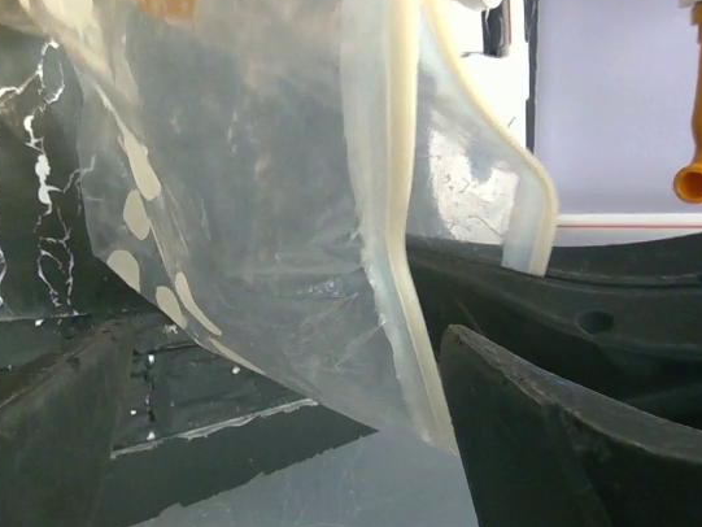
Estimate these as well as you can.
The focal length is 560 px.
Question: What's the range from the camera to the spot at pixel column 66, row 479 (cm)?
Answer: 10.4 centimeters

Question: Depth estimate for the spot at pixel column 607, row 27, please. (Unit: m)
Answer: 0.829 meters

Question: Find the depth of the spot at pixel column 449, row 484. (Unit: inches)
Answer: 27.7 inches

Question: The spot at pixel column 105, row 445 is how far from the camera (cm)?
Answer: 12.7 centimeters

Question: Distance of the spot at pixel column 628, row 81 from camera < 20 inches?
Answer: no

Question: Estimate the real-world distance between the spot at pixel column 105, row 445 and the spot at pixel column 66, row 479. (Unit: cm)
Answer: 2.4 centimeters

